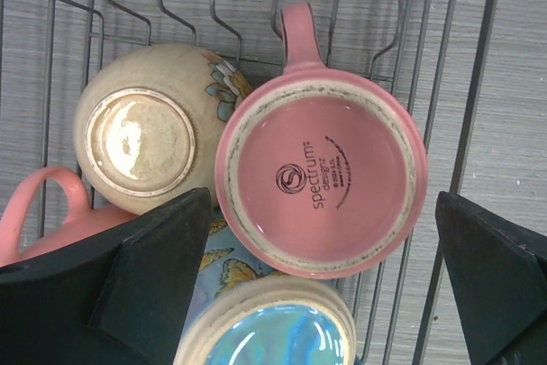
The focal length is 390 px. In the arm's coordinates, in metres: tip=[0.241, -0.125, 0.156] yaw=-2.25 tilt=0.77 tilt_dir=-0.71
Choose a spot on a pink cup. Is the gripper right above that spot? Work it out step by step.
Pink cup: at (322, 159)
Going straight down, the gripper lands at: (320, 196)
Gap right in the image ~ 0.000 m
Gap up in the image ~ 0.016 m
Image right, in the arm's axes = (cos(yaw), sin(yaw)) = (cos(-2.25), sin(-2.25)) = (-0.628, -0.778)
Image up, in the arm's axes = (-sin(yaw), cos(yaw)) = (0.778, -0.628)
Move = gap right * image right + gap up * image up = 0.000 * (-0.628, -0.778) + 0.016 * (0.778, -0.628) = (0.012, -0.010) m
Goal = tip + move = (0.241, -0.125) + (0.012, -0.010) = (0.253, -0.135) m
Distance to move = sqrt(0.012**2 + (-0.010)**2) = 0.016 m
Lined up (within 0.02 m)? 0.016 < 0.02, so yes
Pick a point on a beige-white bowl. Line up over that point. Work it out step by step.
Beige-white bowl: at (160, 100)
Going straight down, the gripper lands at: (320, 196)
Gap right in the image ~ -0.082 m
Gap up in the image ~ 0.039 m
Image right, in the arm's axes = (cos(yaw), sin(yaw)) = (cos(-2.25), sin(-2.25)) = (-0.628, -0.778)
Image up, in the arm's axes = (-sin(yaw), cos(yaw)) = (0.778, -0.628)
Move = gap right * image right + gap up * image up = -0.082 * (-0.628, -0.778) + 0.039 * (0.778, -0.628) = (0.082, 0.039) m
Goal = tip + move = (0.241, -0.125) + (0.082, 0.039) = (0.323, -0.086) m
Distance to move = sqrt(0.082**2 + 0.039**2) = 0.091 m
Lined up already (within 0.02 m)? 0.091 >= 0.02, so no
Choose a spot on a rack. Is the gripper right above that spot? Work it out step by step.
Rack: at (104, 15)
Going straight down, the gripper lands at: (320, 196)
Gap right in the image ~ -0.154 m
Gap up in the image ~ 0.103 m
Image right, in the arm's axes = (cos(yaw), sin(yaw)) = (cos(-2.25), sin(-2.25)) = (-0.628, -0.778)
Image up, in the arm's axes = (-sin(yaw), cos(yaw)) = (0.778, -0.628)
Move = gap right * image right + gap up * image up = -0.154 * (-0.628, -0.778) + 0.103 * (0.778, -0.628) = (0.177, 0.055) m
Goal = tip + move = (0.241, -0.125) + (0.177, 0.055) = (0.418, -0.070) m
Distance to move = sqrt(0.177**2 + 0.055**2) = 0.185 m
Lined up (within 0.02 m)? 0.185 >= 0.02, so no
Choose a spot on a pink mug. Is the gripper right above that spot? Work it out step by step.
Pink mug: at (86, 222)
Going straight down, the gripper lands at: (320, 196)
Gap right in the image ~ -0.143 m
Gap up in the image ~ -0.033 m
Image right, in the arm's axes = (cos(yaw), sin(yaw)) = (cos(-2.25), sin(-2.25)) = (-0.628, -0.778)
Image up, in the arm's axes = (-sin(yaw), cos(yaw)) = (0.778, -0.628)
Move = gap right * image right + gap up * image up = -0.143 * (-0.628, -0.778) + (-0.033) * (0.778, -0.628) = (0.064, 0.132) m
Goal = tip + move = (0.241, -0.125) + (0.064, 0.132) = (0.305, 0.007) m
Distance to move = sqrt(0.064**2 + 0.132**2) = 0.147 m
Lined up (within 0.02 m)? 0.147 >= 0.02, so no
